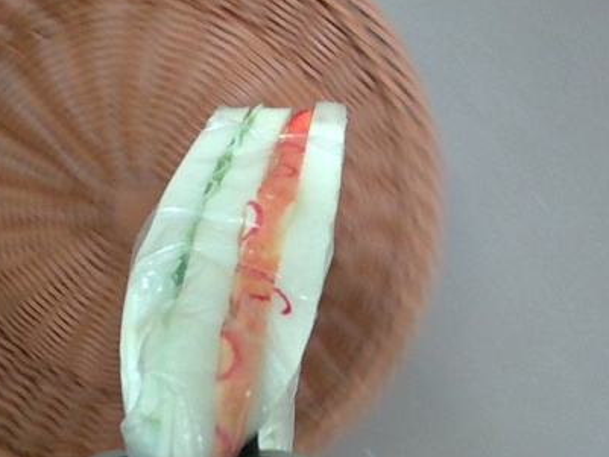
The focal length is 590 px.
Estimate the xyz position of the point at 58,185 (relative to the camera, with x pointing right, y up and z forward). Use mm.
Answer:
(-132, 23, 304)

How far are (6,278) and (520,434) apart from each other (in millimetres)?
302

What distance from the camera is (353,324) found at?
29.3cm

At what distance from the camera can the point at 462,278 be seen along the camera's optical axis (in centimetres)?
32.9

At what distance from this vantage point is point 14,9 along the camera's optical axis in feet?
0.92

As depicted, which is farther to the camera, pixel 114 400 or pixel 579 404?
pixel 579 404

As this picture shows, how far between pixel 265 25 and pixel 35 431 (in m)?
0.24

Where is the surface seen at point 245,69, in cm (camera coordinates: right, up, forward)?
(-3.0, 8.0, 29.7)

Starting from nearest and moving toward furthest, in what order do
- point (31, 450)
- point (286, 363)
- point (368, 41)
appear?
point (286, 363), point (368, 41), point (31, 450)

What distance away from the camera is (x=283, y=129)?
17.5cm

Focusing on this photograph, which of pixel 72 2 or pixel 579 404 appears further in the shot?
pixel 579 404

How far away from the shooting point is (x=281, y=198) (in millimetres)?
154

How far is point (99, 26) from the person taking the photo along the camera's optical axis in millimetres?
292

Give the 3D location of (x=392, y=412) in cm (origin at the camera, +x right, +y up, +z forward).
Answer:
(5.0, -10.5, 34.1)

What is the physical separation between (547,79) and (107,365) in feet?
0.91

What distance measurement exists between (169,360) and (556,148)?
26.1cm

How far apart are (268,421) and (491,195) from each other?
0.751 feet

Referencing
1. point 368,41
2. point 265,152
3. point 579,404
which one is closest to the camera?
point 265,152

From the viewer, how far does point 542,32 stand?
0.31 metres

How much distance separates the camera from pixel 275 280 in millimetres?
140

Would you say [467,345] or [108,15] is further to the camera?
[467,345]

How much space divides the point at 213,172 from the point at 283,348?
5.5 cm

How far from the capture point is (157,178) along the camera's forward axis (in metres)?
0.30
